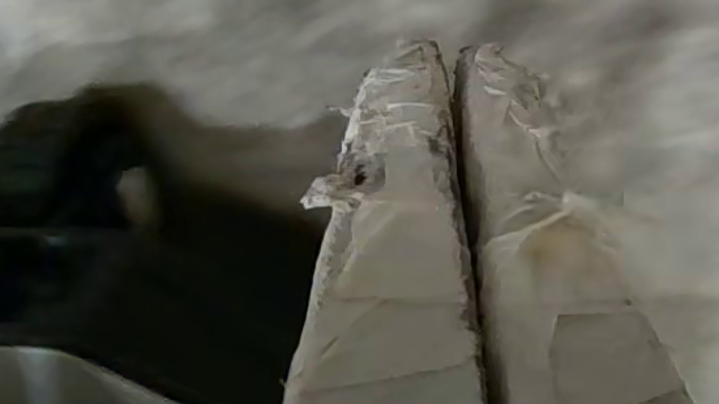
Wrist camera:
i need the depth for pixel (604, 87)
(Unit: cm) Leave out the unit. 51.9
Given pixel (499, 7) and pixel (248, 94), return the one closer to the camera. pixel (499, 7)
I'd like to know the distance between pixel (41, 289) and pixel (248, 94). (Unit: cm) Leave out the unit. 21.6
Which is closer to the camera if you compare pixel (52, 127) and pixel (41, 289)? pixel (41, 289)
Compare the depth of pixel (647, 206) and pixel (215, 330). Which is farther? pixel (647, 206)
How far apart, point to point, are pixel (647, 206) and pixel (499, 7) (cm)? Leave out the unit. 17.5
